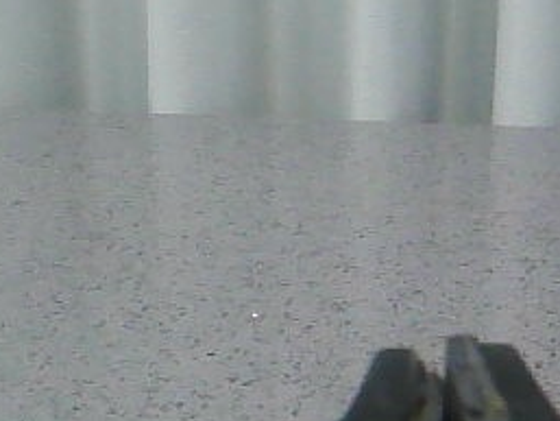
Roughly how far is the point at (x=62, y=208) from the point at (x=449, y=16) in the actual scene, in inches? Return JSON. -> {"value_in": 11.8}
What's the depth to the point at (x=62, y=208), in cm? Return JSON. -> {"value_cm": 55.2}
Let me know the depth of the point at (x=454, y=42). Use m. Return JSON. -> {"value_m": 0.716}
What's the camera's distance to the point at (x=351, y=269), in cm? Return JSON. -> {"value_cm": 46.3}
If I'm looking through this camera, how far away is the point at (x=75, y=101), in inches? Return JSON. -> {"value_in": 30.3}
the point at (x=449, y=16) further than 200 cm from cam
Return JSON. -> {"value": false}
